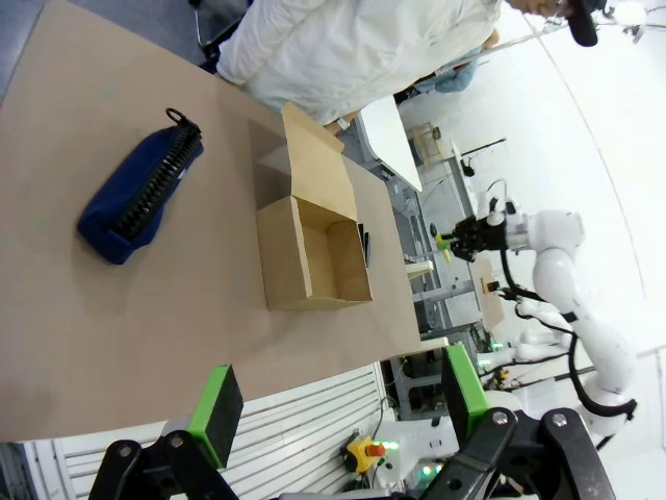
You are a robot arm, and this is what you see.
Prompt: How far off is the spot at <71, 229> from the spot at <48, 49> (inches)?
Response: 10.6 in

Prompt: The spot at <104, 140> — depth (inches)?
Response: 16.9 in

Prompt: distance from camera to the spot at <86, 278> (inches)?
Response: 14.6 in

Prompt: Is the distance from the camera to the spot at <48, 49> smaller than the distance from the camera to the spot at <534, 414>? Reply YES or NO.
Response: YES

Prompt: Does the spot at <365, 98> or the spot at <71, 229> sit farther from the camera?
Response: the spot at <365, 98>

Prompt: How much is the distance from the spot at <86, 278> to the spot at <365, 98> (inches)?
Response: 29.5 in

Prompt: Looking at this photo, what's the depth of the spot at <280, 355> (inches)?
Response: 24.6 in

